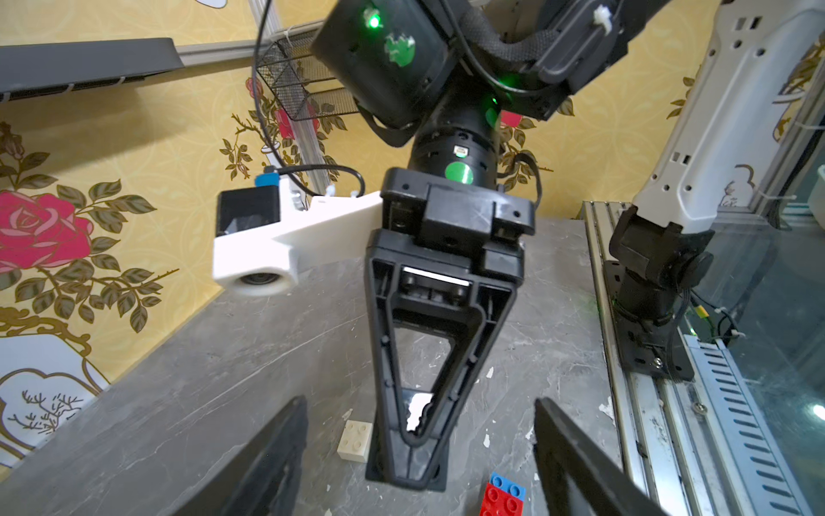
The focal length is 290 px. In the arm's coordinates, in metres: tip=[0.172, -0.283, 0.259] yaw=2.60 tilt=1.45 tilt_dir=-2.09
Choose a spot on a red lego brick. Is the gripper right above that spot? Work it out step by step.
Red lego brick: pixel (499, 499)
Going straight down, the gripper lands at: (425, 453)
Error right in the picture ≈ 0.043 m
Error up in the picture ≈ 0.045 m (measured parallel to the ground, though from here the point appears below the landing spot)
Picture right, in the arm's axes = (cos(yaw), sin(yaw)) = (cos(2.60), sin(2.60)) = (-0.857, 0.516)
Picture up, in the arm's axes = (-sin(yaw), cos(yaw)) = (-0.516, -0.857)
Move = error right × picture right + error up × picture up = 0.043 × (-0.857, 0.516) + 0.045 × (-0.516, -0.857) = (-0.060, -0.016) m
New position = tip + move = (0.172, -0.283) + (-0.060, -0.016) = (0.112, -0.299) m
Length of the move = √((-0.060)² + (-0.016)²) = 0.062 m
Lined up (within 0.02 m)? 0.062 ≥ 0.02, so no
